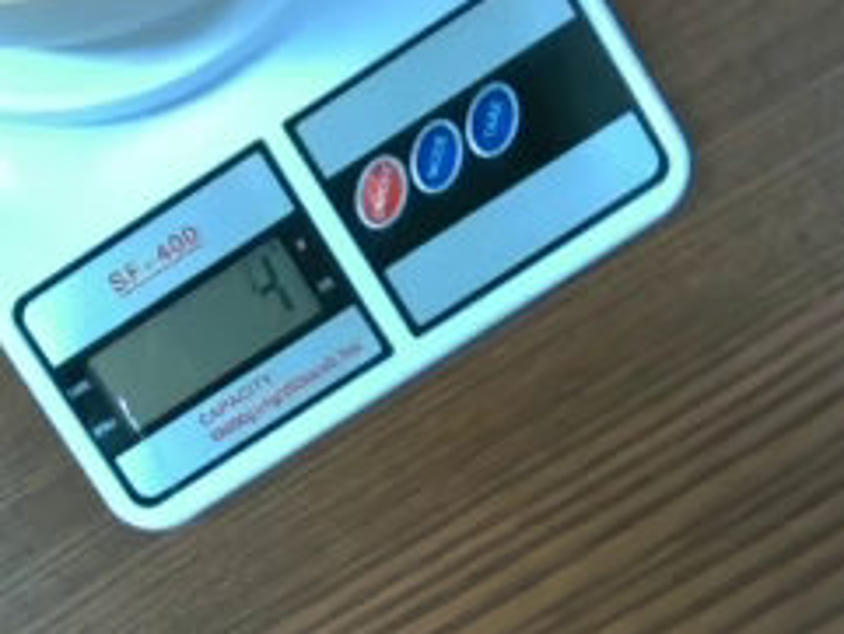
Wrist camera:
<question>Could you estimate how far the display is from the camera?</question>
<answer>255 mm</answer>
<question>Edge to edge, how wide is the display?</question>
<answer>20 mm</answer>
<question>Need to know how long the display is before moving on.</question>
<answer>51 mm</answer>
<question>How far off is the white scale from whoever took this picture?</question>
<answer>252 mm</answer>
